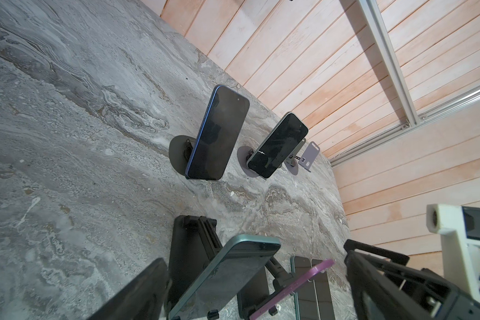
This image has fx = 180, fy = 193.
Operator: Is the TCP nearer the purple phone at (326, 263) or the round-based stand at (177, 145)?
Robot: the purple phone
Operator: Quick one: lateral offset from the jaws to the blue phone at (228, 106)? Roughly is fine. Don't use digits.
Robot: four centimetres left
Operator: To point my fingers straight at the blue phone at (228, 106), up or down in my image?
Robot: up
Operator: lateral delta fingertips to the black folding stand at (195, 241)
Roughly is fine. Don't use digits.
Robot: nine centimetres left
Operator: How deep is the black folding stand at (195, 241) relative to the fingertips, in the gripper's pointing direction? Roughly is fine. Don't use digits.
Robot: fourteen centimetres
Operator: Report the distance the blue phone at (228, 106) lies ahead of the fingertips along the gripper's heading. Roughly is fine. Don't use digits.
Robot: twenty-two centimetres
